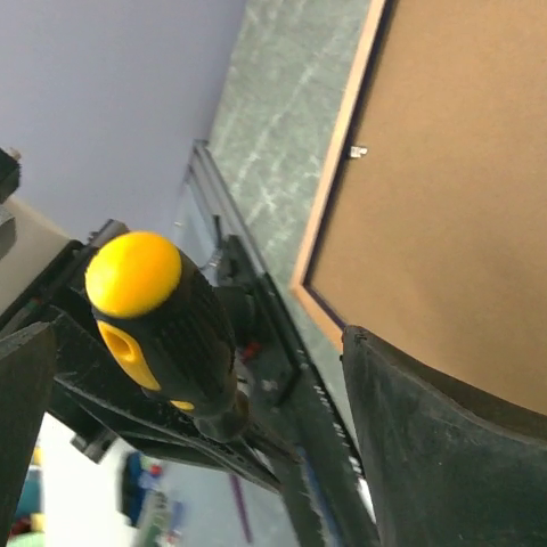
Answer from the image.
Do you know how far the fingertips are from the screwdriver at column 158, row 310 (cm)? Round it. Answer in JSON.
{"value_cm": 5}

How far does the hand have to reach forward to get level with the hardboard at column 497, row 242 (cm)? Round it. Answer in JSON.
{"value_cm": 9}

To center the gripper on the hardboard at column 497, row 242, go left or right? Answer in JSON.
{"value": "right"}

